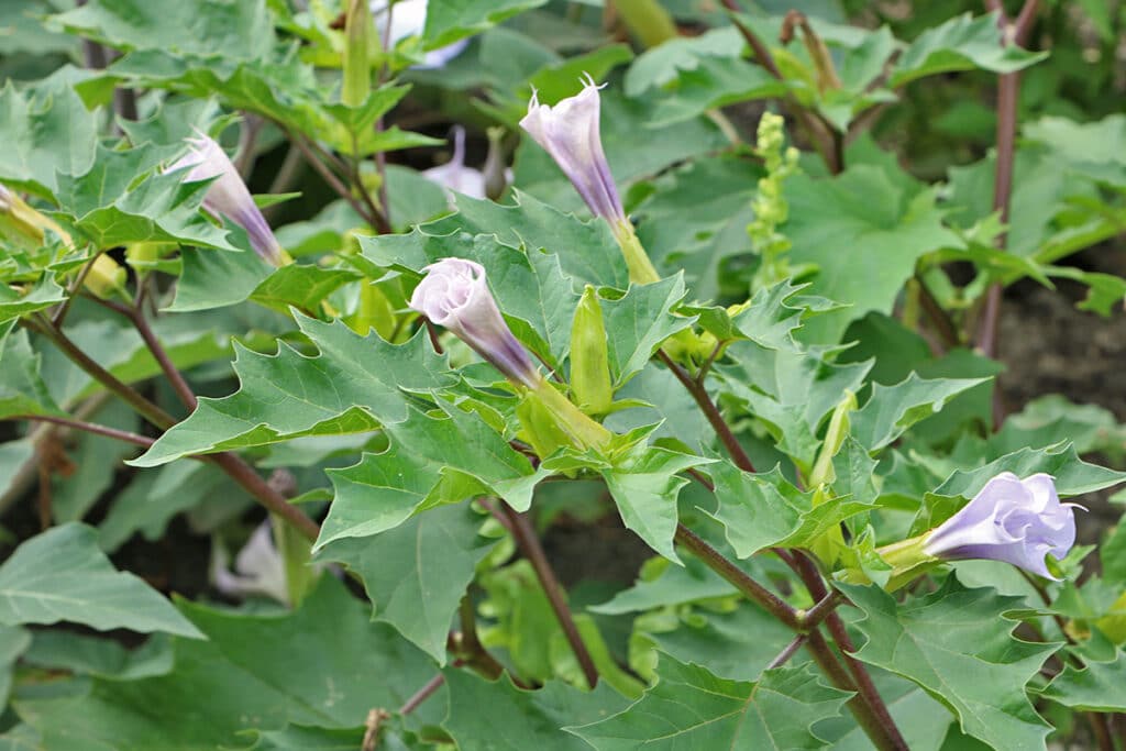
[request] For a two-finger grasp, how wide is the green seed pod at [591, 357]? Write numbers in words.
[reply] one centimetre
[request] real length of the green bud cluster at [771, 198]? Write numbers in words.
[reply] six centimetres
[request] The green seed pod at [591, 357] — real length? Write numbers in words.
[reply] four centimetres
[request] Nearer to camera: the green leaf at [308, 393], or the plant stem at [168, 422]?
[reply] the green leaf
